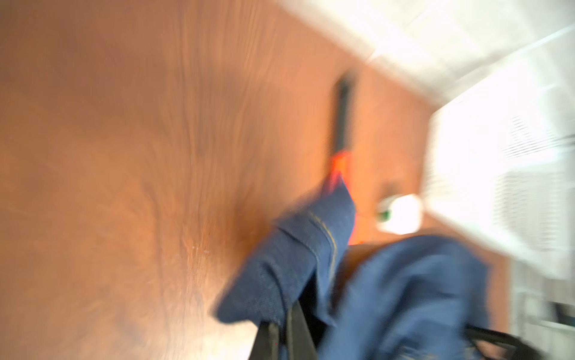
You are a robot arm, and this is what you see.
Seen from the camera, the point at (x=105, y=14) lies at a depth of 17.7 centimetres.
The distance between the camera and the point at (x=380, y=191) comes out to 33.0 centimetres.
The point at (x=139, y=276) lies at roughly 18.0 centimetres from the camera.
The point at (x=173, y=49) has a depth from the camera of 20.0 centimetres.
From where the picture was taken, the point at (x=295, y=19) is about 26.9 centimetres away.
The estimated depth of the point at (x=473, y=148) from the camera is 30.8 centimetres.
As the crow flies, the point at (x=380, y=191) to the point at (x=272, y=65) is 24.1 centimetres.
